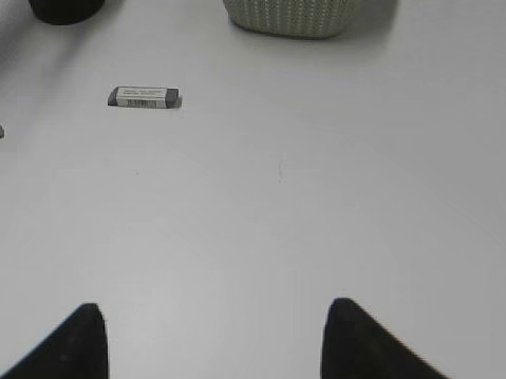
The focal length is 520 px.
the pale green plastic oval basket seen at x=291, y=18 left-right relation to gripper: Right
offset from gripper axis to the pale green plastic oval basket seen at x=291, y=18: 7.5 cm right; 5.6 cm up
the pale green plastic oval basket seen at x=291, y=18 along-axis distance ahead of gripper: 40.8 cm
